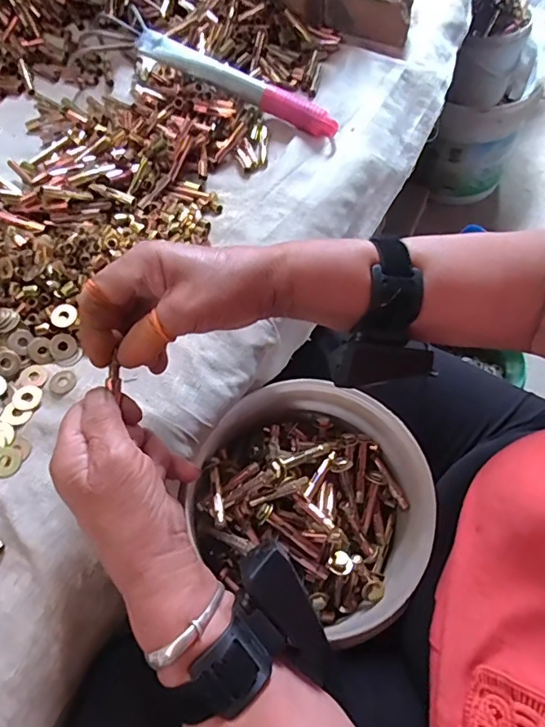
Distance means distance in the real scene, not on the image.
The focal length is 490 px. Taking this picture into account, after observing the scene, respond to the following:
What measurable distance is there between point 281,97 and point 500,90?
0.67m

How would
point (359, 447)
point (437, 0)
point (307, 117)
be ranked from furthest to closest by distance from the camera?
1. point (437, 0)
2. point (307, 117)
3. point (359, 447)

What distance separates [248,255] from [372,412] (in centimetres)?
22.5

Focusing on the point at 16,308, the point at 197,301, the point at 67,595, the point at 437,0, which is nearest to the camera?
the point at 197,301

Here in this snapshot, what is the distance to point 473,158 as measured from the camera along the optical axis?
1.04 m

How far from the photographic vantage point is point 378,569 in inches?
18.41

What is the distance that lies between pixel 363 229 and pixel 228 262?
10.90 inches

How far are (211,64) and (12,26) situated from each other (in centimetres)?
31.3

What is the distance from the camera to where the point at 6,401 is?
1.281 ft

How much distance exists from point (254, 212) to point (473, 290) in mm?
241

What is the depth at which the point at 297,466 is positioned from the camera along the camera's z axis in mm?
454

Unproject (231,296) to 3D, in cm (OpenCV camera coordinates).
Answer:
(-2.5, -4.1, 29.6)

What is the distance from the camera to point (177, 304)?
287mm

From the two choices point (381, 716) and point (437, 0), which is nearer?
point (381, 716)

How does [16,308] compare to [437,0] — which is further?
[437,0]

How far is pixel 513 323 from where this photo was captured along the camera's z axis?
335mm

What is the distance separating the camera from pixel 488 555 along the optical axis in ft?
0.94

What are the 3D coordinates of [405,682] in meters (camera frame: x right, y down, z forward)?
(0.098, 0.235, 0.361)

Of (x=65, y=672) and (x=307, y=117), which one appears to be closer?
(x=65, y=672)

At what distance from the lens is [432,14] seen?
62.2 centimetres

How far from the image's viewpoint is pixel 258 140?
525 mm

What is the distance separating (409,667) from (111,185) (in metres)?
0.49

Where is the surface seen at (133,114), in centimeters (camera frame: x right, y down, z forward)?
(-14.3, -25.6, 50.5)
